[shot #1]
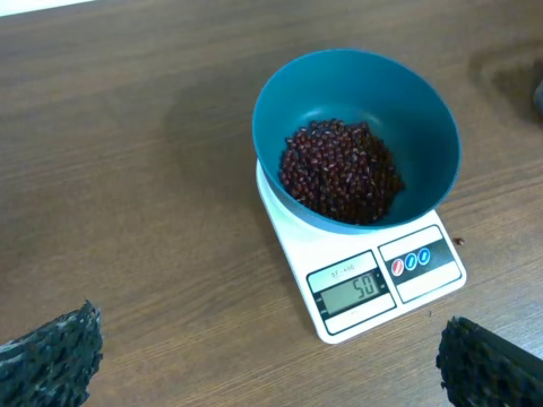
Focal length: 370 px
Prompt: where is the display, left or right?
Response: Right

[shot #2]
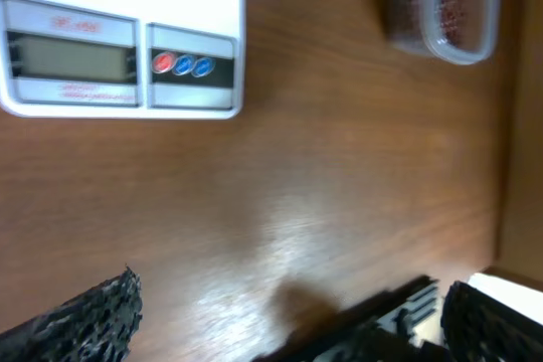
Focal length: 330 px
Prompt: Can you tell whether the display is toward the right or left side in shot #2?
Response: Left

